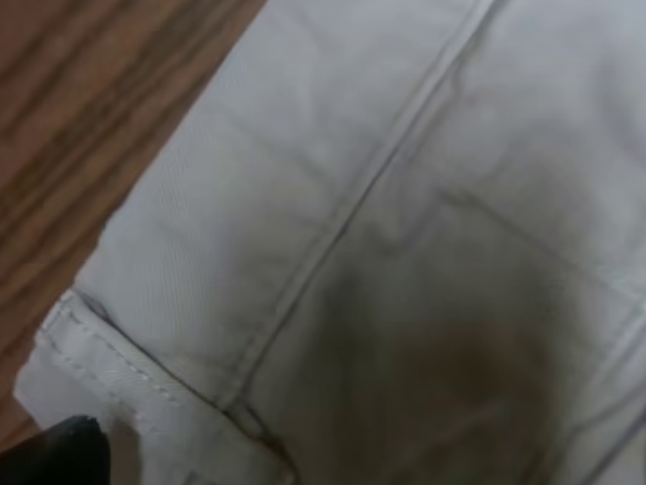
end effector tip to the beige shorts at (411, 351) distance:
4 cm
